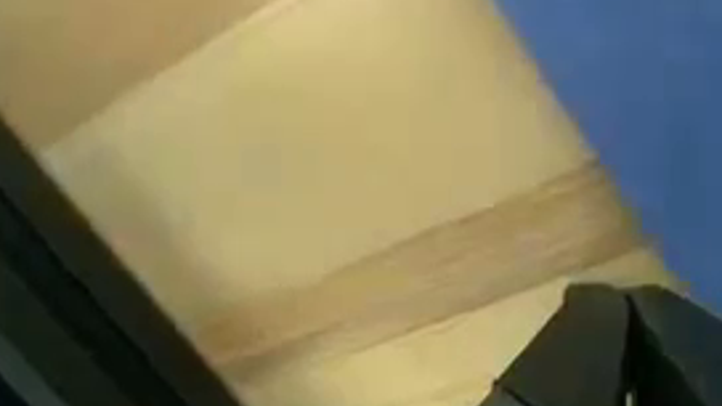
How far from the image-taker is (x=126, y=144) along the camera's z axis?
12.4 centimetres

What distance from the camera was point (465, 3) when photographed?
0.302ft

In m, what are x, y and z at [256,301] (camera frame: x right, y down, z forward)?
(-0.014, 0.014, 0.130)

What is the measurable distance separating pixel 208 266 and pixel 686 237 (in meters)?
0.068

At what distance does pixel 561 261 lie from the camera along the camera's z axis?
0.343 feet

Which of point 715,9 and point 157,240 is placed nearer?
point 715,9

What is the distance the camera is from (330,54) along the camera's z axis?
0.335 ft

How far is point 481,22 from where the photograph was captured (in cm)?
9.3

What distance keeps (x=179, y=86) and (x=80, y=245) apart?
0.112ft

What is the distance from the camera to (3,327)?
5.11 inches

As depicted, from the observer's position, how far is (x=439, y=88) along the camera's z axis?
3.89 inches

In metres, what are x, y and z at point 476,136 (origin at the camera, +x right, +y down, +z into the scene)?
(0.014, -0.008, 0.100)

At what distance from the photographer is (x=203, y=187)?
0.122 meters

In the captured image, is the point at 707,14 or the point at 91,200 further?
the point at 91,200

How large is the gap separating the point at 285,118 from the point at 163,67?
0.66 inches

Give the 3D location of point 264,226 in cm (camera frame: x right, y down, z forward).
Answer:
(-1.2, 0.3, 12.2)

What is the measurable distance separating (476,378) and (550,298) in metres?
0.019

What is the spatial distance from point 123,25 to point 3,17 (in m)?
0.018

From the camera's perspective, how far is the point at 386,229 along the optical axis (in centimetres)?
11.3

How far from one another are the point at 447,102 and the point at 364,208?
0.020 meters

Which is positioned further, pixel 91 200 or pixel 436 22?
pixel 91 200
